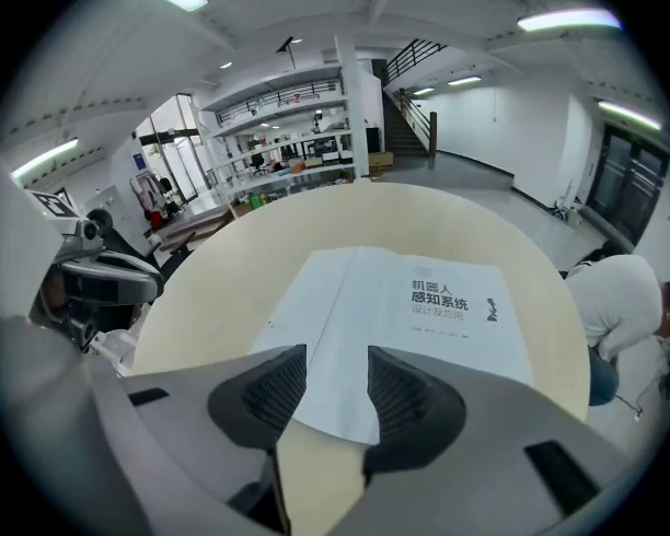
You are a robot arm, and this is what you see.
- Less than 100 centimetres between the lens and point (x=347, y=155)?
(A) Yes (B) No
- B
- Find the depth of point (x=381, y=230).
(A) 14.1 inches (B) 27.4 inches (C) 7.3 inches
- A
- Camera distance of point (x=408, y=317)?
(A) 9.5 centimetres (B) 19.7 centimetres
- B
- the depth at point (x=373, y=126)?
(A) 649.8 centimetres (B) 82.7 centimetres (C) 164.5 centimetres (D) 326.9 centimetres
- D
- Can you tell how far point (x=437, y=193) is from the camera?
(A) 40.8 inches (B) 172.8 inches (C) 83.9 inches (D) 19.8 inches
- D
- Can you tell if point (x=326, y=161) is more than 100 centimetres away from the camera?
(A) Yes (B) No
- A
